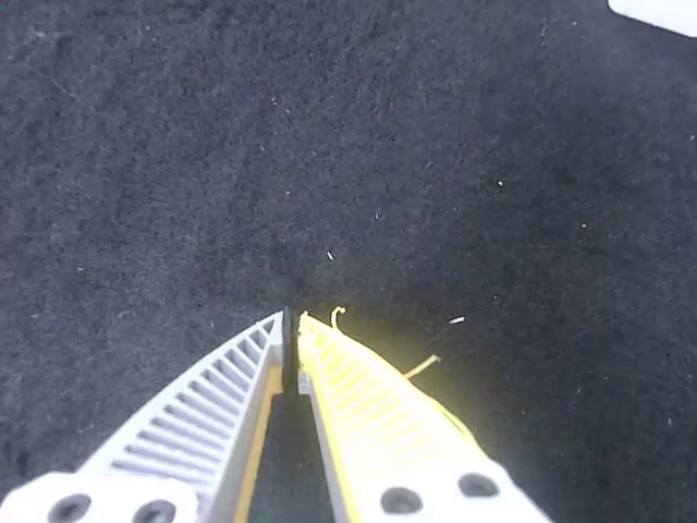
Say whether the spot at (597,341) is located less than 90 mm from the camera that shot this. No
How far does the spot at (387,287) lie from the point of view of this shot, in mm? 138 mm
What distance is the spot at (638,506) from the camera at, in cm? 13.7 cm
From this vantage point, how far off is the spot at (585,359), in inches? 5.5 in
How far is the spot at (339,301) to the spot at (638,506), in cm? 10.0 cm
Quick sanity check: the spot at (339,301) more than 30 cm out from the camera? No
